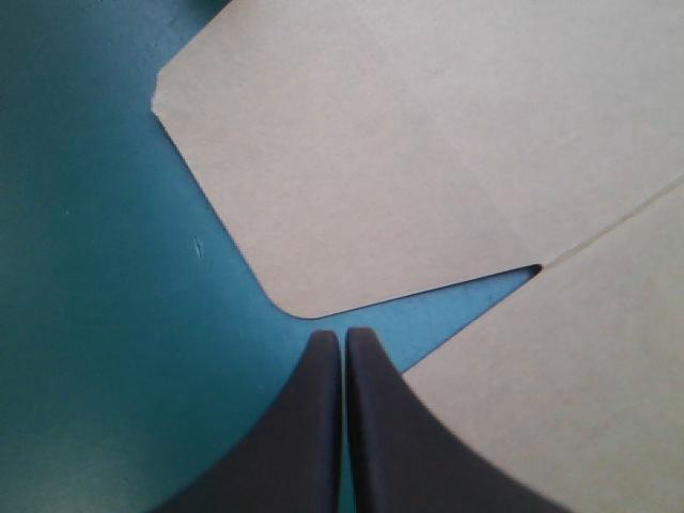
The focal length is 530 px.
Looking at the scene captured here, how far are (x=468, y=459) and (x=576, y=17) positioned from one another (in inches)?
9.40

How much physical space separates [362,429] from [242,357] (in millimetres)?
123

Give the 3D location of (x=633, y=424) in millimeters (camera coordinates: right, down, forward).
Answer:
(108, 71, 196)

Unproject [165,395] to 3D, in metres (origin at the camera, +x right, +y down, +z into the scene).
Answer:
(-0.062, 0.060, 0.192)

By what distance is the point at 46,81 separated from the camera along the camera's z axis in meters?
0.226

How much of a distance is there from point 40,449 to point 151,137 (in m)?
0.123

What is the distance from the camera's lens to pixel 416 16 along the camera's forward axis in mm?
244

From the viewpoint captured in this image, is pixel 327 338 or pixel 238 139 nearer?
pixel 327 338

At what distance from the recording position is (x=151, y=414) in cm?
19.0

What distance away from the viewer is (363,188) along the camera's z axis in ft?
0.716

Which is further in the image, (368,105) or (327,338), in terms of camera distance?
(368,105)

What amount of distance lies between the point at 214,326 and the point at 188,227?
41 mm

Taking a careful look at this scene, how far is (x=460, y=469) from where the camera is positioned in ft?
0.218

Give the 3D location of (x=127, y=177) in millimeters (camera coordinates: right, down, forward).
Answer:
(-85, -21, 216)

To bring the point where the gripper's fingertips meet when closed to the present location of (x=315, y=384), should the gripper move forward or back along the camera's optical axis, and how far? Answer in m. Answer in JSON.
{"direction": "back", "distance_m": 0.029}

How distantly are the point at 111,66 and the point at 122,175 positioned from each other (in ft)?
0.168

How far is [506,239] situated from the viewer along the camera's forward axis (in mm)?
214

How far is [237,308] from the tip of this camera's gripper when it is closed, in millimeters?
91

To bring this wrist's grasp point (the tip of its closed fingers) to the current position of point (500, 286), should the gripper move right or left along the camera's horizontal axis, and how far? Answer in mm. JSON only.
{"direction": "right", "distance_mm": 63}

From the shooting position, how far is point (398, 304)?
0.676 ft

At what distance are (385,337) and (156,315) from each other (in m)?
0.087

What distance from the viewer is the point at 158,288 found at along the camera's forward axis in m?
0.203

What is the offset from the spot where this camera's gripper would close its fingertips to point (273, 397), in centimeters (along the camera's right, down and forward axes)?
(-2.5, 2.9, 7.3)

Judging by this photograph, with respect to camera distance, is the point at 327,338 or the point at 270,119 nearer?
the point at 327,338

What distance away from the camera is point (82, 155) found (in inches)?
8.56
